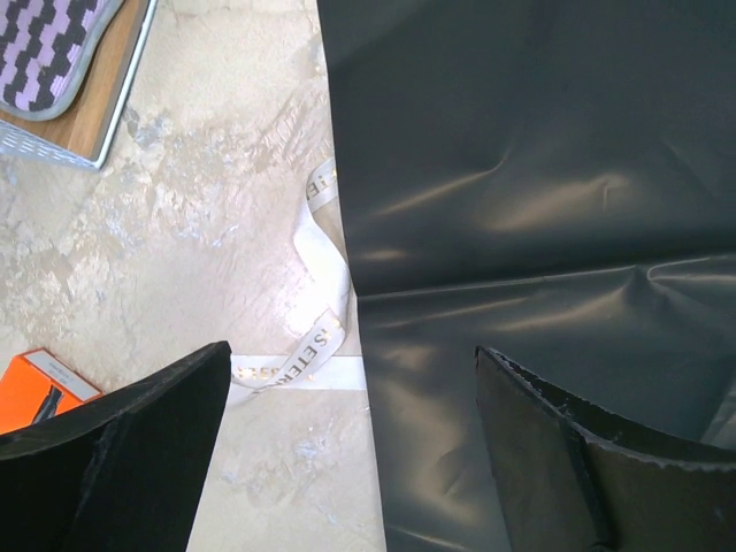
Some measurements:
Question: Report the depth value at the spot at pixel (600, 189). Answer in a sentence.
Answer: The range from the camera to the spot at pixel (600, 189) is 28.8 cm.

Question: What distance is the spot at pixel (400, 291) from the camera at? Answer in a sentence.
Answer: The spot at pixel (400, 291) sits 31.2 cm from the camera.

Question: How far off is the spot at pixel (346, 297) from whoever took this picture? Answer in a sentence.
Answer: Relative to the camera, the spot at pixel (346, 297) sits at a depth of 31.8 cm.

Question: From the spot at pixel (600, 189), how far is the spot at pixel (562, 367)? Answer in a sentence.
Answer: A string stretched from the spot at pixel (600, 189) to the spot at pixel (562, 367) would measure 12.0 cm.

